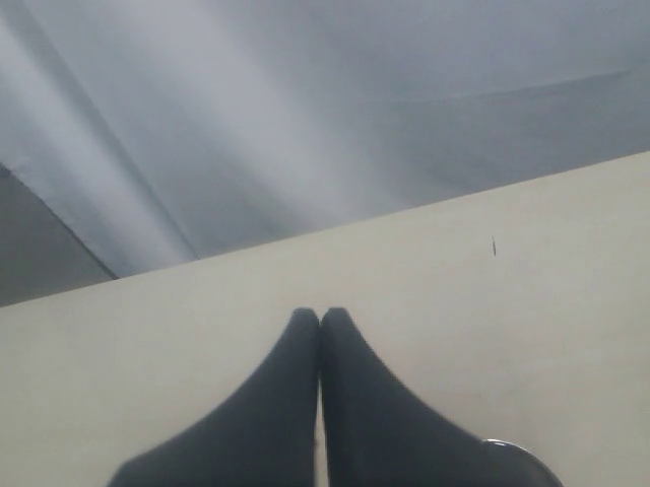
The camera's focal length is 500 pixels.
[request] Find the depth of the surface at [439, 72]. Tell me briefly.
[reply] Estimated at 63.5 cm.
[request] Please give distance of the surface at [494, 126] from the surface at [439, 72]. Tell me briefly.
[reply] 11.4 cm or so.
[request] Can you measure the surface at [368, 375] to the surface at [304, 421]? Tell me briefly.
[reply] About 1.8 cm.
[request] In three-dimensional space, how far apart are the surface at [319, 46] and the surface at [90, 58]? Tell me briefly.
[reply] Estimated: 28.0 cm.
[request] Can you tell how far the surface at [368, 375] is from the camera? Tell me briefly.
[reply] It's about 8.4 cm away.
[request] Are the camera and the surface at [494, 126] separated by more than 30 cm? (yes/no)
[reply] yes
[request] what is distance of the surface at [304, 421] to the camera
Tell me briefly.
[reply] I'd estimate 6.9 cm.
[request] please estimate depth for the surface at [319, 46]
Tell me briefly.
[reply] Close to 61.2 cm.
